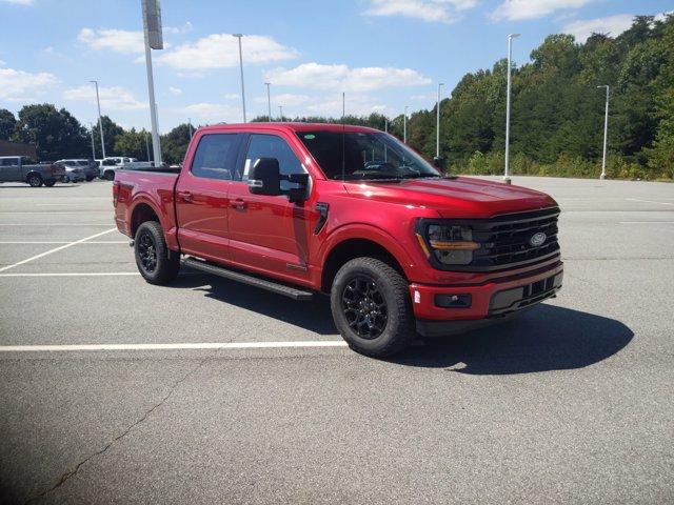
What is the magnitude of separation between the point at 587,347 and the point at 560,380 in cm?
86

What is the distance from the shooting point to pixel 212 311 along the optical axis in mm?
6102

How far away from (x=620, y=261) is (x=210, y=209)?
21.2ft

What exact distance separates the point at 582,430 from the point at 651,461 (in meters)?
0.41

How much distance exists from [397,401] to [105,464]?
187 cm

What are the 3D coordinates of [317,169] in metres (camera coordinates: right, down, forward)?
(-0.18, -0.76, 5.02)

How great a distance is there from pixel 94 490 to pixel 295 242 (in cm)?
279

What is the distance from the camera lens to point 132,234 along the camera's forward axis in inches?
307

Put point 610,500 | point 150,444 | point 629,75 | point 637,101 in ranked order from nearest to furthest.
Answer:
1. point 610,500
2. point 150,444
3. point 637,101
4. point 629,75

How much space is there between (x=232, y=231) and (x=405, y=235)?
2.35m

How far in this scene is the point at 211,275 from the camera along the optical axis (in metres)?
8.20

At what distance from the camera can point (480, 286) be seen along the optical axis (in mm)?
4121

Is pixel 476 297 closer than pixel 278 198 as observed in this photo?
Yes

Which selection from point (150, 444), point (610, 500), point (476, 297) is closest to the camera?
point (610, 500)

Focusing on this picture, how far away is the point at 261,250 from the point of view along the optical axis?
5.48 metres

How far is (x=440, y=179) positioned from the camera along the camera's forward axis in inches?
215

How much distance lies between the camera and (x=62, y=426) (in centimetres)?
347

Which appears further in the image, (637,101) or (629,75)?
(629,75)

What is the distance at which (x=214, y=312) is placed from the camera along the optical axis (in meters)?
6.05

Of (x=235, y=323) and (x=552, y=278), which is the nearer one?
(x=552, y=278)

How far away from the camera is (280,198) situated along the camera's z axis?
5199 mm

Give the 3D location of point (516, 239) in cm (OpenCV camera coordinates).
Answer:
(145, -11, 441)

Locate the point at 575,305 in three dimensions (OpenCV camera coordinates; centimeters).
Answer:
(268, 60, 616)
